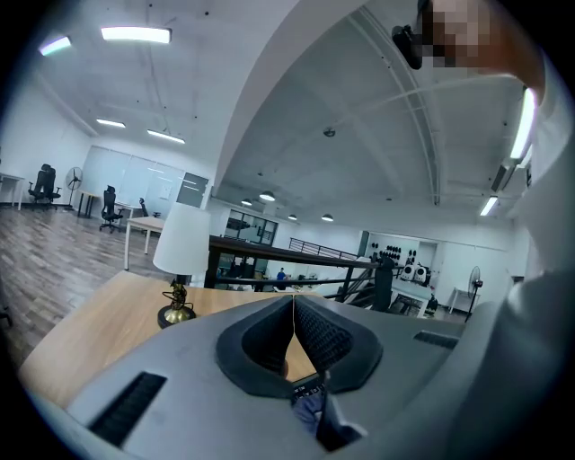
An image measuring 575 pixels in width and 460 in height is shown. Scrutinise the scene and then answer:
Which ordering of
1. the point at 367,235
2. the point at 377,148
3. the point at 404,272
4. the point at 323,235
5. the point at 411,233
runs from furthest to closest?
the point at 323,235 > the point at 367,235 > the point at 411,233 > the point at 404,272 > the point at 377,148

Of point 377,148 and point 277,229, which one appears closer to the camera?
point 377,148

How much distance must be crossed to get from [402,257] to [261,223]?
6.887 meters

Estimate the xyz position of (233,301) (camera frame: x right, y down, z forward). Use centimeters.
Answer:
(-27.0, 34.2, 57.0)

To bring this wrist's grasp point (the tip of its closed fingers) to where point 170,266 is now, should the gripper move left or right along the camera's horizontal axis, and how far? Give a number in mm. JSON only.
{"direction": "left", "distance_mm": 298}

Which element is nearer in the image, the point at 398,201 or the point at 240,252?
the point at 240,252

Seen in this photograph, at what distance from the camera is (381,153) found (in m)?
2.620

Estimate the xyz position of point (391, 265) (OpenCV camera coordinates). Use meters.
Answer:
(1.235, 0.447, 1.413)

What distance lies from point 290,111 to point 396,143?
7.566ft

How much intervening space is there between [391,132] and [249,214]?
661.3 centimetres

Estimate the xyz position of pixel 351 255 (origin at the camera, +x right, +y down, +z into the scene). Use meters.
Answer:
(2.705, 1.172, 5.640)

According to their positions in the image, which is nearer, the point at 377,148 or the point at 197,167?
the point at 377,148

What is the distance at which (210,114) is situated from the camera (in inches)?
100.58

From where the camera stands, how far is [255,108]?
975mm

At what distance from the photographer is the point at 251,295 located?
2.248 ft

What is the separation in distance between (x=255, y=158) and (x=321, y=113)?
2623mm

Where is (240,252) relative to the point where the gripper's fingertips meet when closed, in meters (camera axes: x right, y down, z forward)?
(-0.297, 0.084, 0.641)

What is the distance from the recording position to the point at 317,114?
2.112 metres

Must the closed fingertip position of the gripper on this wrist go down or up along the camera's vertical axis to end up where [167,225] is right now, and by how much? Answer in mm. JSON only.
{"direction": "up", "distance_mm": 64}

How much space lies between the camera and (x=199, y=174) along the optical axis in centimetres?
401.1

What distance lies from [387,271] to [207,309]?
1.792 metres

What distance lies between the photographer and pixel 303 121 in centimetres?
236.0

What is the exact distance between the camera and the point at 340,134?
2474 mm

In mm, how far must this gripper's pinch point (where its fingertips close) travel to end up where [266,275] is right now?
8473

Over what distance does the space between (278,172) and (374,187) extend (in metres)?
3.422

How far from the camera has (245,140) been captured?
10.585 feet

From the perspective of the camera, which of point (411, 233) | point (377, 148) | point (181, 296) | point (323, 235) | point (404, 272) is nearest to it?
point (181, 296)
